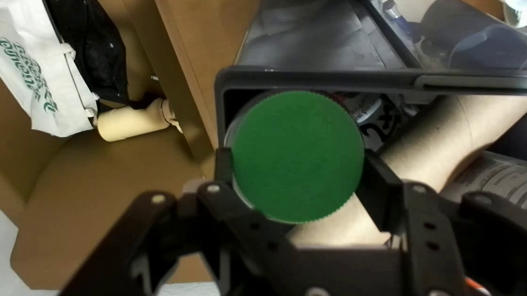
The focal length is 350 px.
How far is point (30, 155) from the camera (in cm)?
102.3
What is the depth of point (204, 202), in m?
0.115
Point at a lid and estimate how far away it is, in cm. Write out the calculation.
Location: (296, 157)
Endpoints: (294, 90), (294, 224)
Apparent size = 224 - 90 = 134 px
Physical size ≈ 6.0 cm
Depth = focal length * physical size / apparent size = 350 * 6.0 / 134 = 15.7 cm
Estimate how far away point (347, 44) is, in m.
0.242
